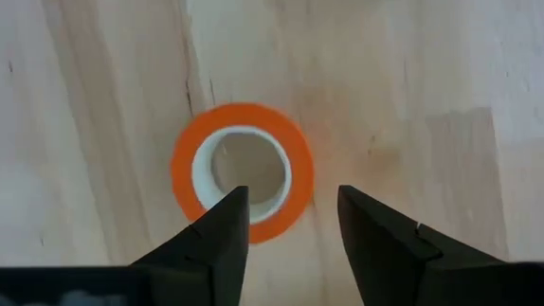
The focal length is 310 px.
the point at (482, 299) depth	0.046 metres
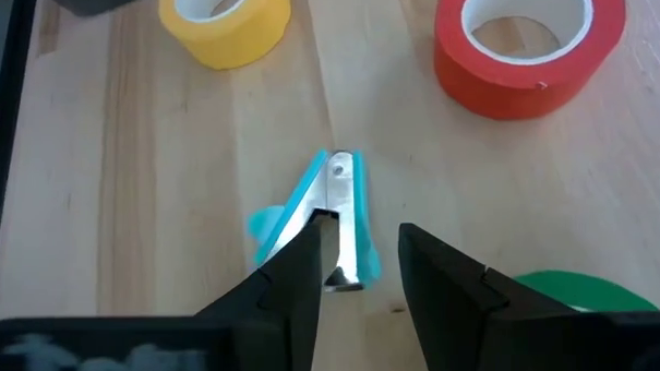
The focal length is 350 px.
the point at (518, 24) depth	0.150 metres
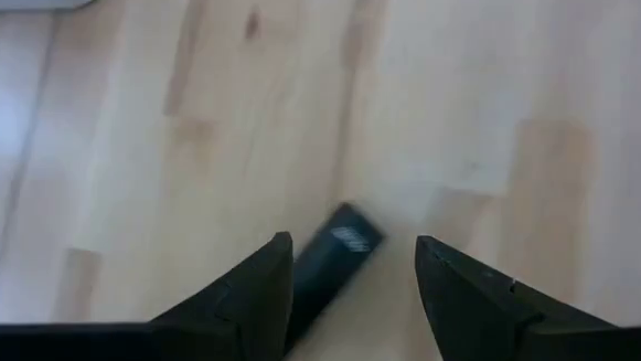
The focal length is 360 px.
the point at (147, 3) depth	0.255 metres
